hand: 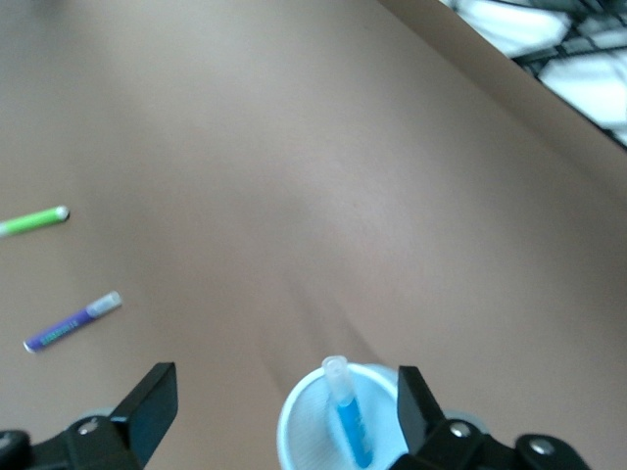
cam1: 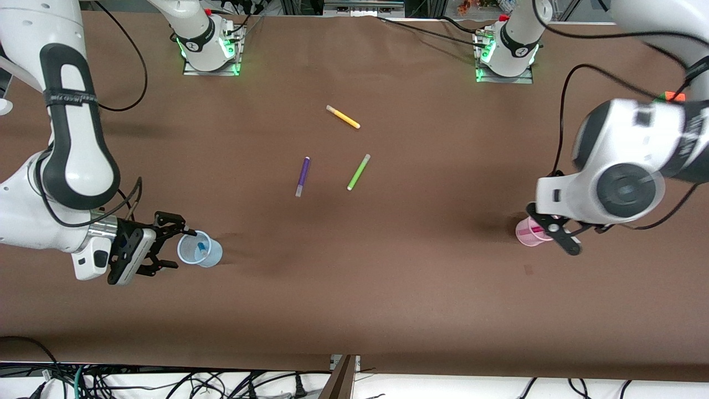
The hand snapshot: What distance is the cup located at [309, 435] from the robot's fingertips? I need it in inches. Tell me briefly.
About 5.5 in.
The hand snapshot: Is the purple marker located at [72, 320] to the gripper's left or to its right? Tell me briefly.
Easy: left.
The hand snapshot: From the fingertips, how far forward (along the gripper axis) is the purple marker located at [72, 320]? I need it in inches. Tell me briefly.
Looks like 10.3 in.
